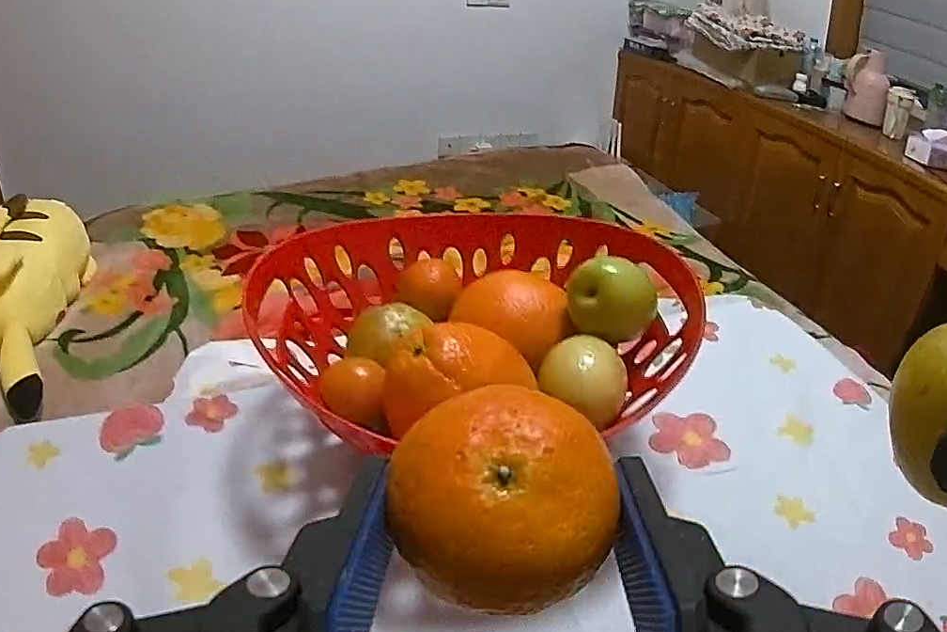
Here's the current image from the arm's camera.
What's the range from the camera to the yellow plush toy @ (x=24, y=263)? Tell me briefly.

Looks like 26.5 inches.

will need to grip the green apple @ (x=609, y=293), how wide is it
Tell me briefly.

Around 2.1 inches, I'd say.

Tell me how far it is between the yellow plush toy @ (x=24, y=263) and the red basket @ (x=343, y=268). Tell me briefly.

28.5 inches

